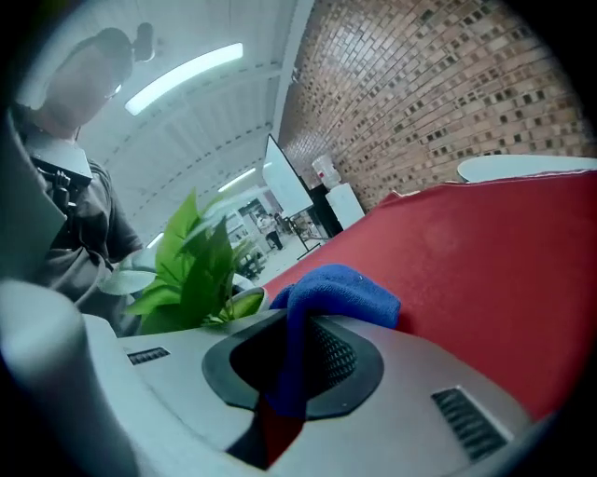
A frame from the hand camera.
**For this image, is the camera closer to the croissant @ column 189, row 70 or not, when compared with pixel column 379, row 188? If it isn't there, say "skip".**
skip

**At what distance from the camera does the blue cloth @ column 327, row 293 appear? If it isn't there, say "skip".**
0.10 m

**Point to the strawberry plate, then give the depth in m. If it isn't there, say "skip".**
skip

